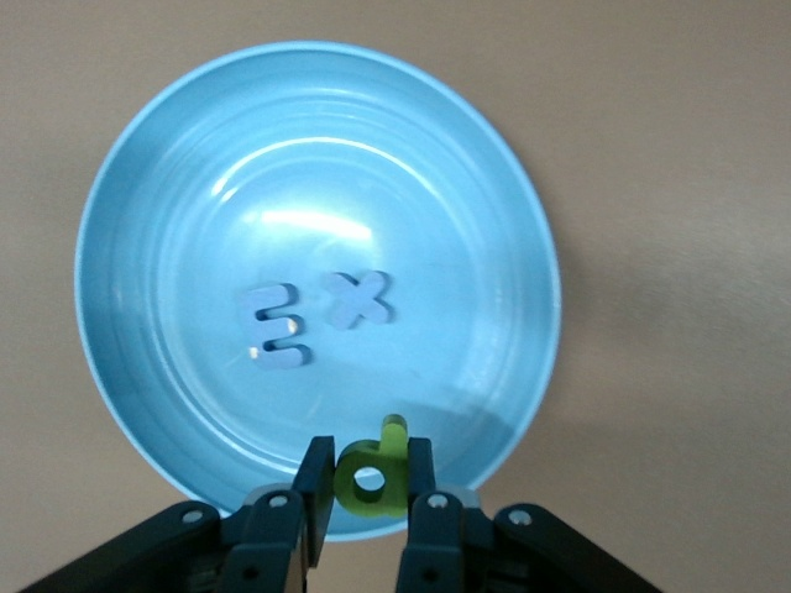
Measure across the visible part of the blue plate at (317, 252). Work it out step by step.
True size ≈ 19.5 cm
Edge pixels: (77, 294), (553, 248)
Size in the image = √((553 - 77)² + (294 - 248)²) = 478 px
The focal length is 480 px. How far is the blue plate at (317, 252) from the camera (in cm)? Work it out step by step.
Distance = focal length × true size / size in the image = 480 × 19.5 / 478 = 19.6 cm
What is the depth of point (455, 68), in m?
0.192
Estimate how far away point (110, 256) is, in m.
0.206
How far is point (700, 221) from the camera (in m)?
0.187
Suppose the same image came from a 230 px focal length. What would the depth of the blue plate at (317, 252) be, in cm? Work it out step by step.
Distance = focal length × true size / size in the image = 230 × 19.5 / 478 = 9.4 cm
